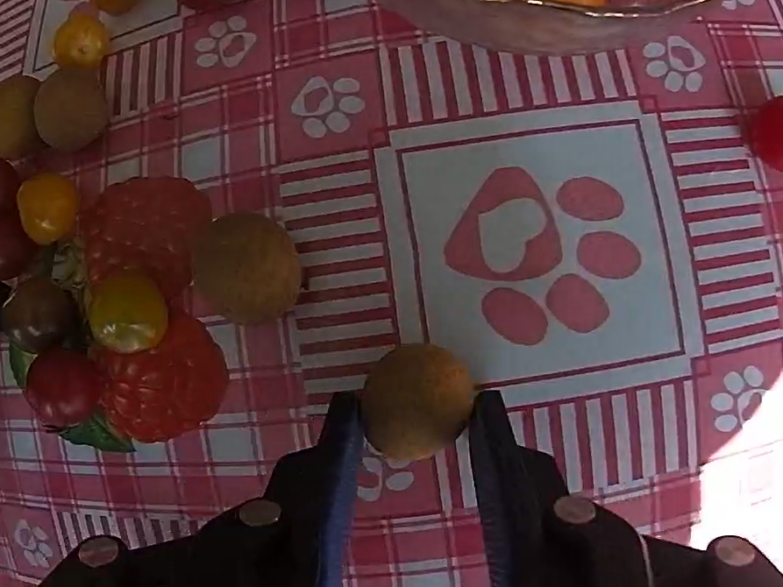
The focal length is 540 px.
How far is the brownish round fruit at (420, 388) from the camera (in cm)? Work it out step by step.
Real span ≈ 2.6 cm
Opposite edges: (397, 458), (435, 345)
Apparent span = √((435 - 397)² + (458 - 345)²) = 119 px
Distance from the camera = focal length × real span / apparent span = 540 × 2.6 / 119 = 11.8 cm
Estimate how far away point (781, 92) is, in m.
0.127
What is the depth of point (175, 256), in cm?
13.1
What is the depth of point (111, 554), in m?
0.065
